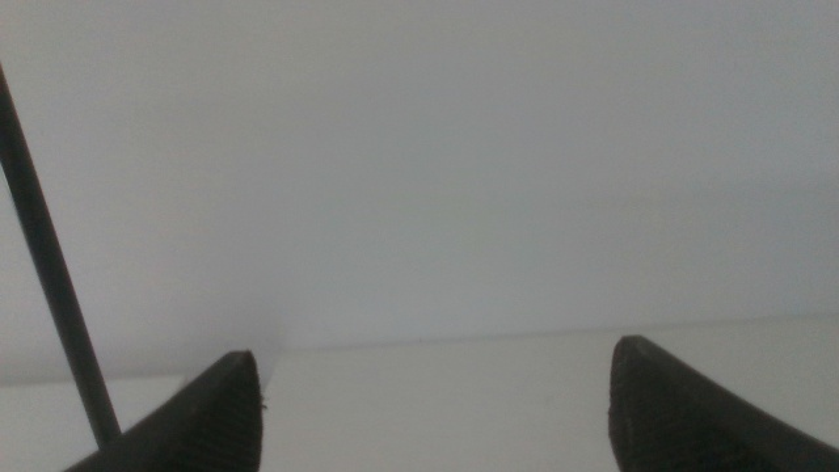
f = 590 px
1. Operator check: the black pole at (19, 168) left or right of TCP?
Left
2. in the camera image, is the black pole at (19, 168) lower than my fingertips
No
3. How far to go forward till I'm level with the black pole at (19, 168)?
About 23.1 cm
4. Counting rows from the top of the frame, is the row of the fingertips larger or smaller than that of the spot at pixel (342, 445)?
Smaller
